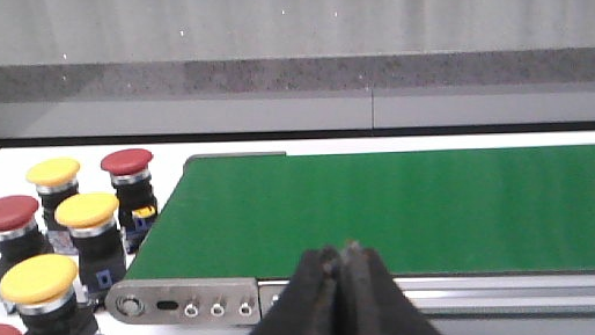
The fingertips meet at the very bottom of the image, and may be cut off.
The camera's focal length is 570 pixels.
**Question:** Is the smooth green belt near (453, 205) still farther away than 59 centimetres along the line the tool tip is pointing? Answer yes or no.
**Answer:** no

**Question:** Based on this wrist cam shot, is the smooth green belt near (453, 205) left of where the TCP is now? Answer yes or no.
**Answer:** no

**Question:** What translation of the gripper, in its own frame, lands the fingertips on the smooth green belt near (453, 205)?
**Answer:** 7.8 centimetres right / 8.6 centimetres down / 23.7 centimetres forward

